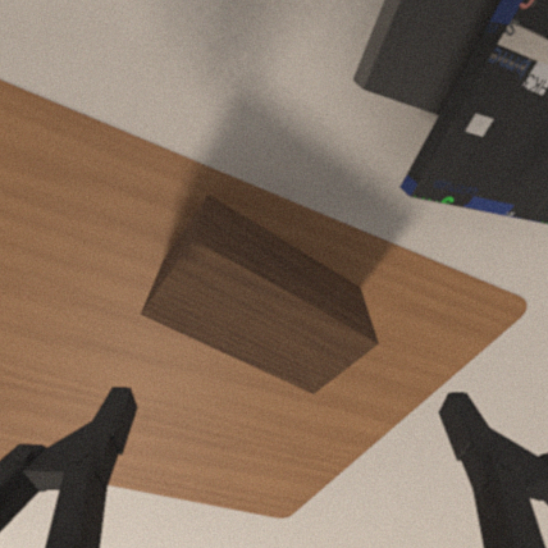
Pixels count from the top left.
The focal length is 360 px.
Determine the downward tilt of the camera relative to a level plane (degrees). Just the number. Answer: 52
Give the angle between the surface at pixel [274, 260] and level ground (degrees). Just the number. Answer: 90
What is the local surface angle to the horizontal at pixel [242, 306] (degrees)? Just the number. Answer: 0
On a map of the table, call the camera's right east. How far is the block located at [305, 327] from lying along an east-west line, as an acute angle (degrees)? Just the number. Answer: 36
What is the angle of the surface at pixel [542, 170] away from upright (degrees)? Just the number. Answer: 77
